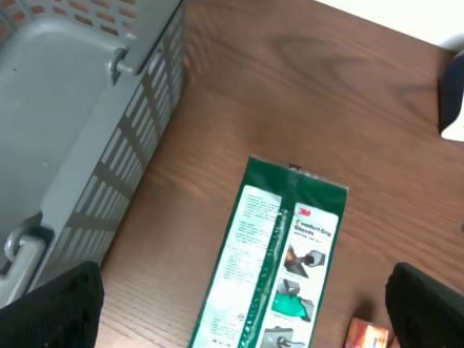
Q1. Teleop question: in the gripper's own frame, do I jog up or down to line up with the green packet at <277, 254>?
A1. down

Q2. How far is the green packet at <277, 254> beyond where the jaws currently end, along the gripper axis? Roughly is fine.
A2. 26 cm

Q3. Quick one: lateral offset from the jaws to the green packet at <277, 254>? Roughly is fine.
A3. right: 4 cm

